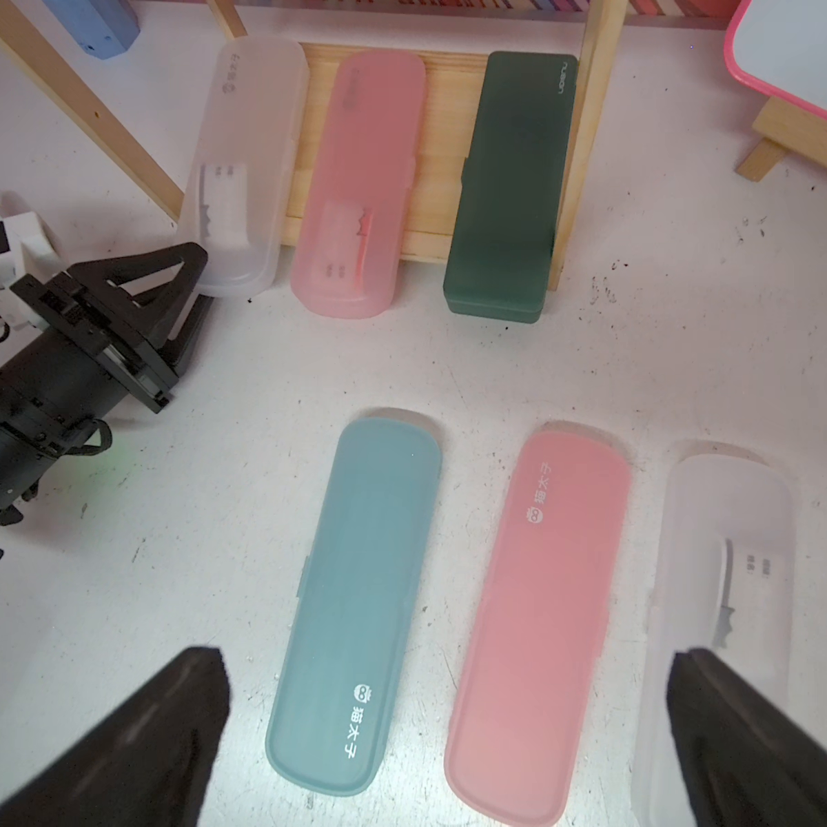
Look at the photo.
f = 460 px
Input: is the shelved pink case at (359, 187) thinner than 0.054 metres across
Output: no
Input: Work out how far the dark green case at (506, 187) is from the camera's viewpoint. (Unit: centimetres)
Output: ~32.7 centimetres
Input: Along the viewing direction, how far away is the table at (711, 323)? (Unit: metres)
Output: ~0.342 metres
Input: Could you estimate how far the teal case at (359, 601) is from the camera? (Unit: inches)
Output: ~11.7 inches
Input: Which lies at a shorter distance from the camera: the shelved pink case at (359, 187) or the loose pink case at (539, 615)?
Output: the loose pink case
